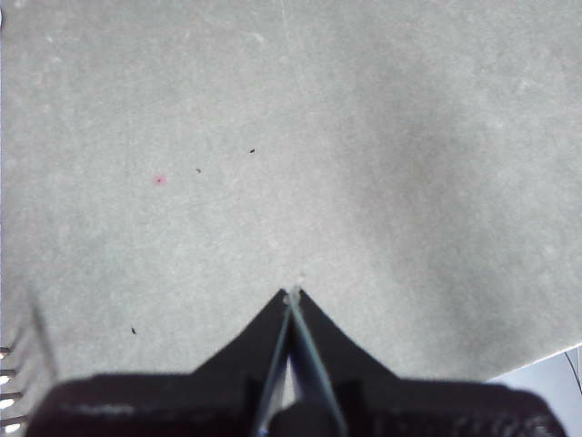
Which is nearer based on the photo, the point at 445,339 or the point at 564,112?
the point at 445,339

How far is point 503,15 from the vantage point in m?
0.408

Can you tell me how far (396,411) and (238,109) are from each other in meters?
0.369

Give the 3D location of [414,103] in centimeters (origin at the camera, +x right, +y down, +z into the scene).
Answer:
(10.9, -10.7, 38.6)

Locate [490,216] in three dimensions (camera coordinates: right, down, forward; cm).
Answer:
(16.5, -0.1, 35.4)

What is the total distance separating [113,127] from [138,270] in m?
0.142

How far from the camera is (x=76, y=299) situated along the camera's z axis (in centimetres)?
34.8

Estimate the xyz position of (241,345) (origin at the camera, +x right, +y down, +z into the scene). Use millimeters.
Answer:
(-13, 28, 91)

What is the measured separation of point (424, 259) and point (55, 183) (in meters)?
0.338

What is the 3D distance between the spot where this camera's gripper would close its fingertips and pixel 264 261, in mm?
220

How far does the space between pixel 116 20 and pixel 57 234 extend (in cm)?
22.8

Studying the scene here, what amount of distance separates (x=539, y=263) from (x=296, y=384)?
0.305 meters

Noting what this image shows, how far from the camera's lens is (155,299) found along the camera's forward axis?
1.137 ft

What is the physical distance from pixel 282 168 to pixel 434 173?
0.136m

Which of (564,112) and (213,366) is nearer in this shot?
(213,366)

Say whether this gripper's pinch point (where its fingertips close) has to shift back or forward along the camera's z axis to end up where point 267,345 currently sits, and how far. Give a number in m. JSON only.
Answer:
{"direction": "back", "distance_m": 0.042}

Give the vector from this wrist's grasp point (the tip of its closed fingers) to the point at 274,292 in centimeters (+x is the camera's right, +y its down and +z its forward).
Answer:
(-2.0, 3.8, 21.1)

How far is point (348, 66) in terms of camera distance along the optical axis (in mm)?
400

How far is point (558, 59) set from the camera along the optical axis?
0.392m

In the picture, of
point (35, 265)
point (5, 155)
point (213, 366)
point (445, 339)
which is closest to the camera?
point (213, 366)

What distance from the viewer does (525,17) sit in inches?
16.01

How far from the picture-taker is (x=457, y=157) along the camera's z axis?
0.370 m

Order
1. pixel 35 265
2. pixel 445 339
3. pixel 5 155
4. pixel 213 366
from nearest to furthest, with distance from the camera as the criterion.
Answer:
pixel 213 366, pixel 445 339, pixel 35 265, pixel 5 155

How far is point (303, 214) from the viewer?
362mm

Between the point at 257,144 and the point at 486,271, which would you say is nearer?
the point at 486,271

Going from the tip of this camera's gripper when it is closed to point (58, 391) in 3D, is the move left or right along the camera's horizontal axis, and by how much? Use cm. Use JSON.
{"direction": "left", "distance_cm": 3.2}

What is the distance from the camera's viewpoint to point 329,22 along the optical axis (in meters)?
0.414
